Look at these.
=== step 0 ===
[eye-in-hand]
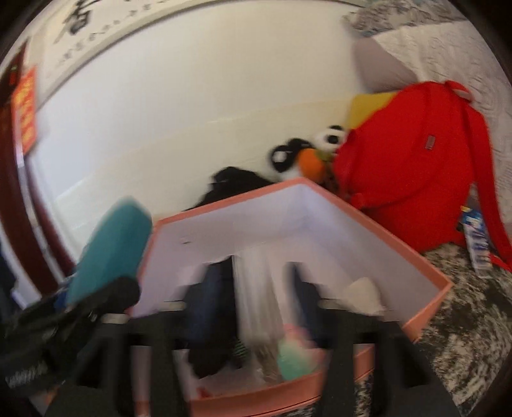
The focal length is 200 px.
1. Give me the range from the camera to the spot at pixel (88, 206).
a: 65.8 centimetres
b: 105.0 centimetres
a
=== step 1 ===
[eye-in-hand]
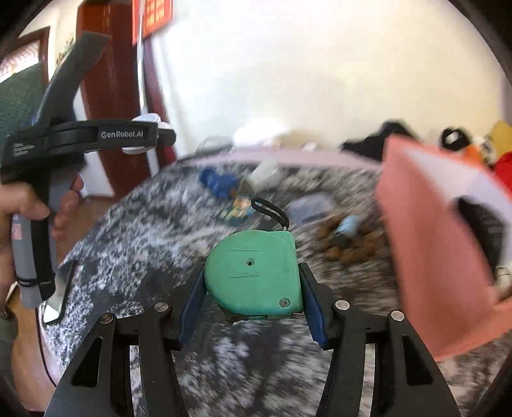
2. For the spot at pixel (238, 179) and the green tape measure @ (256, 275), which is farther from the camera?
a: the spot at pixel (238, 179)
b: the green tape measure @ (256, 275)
a
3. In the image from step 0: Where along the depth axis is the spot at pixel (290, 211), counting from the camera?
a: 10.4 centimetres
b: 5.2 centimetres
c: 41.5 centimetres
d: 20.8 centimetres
c
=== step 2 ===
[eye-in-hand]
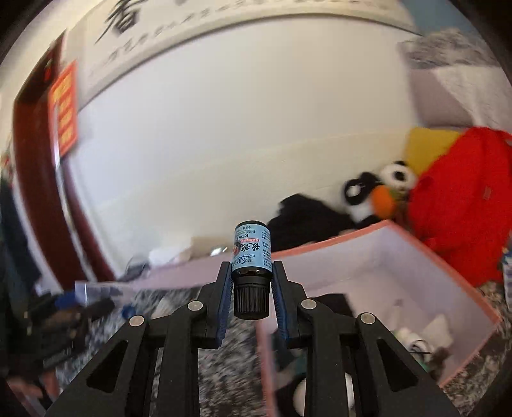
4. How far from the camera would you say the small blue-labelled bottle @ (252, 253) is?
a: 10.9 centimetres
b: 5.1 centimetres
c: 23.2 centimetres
a
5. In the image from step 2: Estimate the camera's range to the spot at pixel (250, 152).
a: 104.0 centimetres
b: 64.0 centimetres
b
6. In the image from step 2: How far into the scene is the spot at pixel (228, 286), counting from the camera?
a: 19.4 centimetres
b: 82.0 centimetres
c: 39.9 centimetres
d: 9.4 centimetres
d
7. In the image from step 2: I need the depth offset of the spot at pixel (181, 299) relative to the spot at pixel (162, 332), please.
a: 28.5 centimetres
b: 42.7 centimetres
b
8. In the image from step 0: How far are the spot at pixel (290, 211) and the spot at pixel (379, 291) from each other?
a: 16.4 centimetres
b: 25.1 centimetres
b
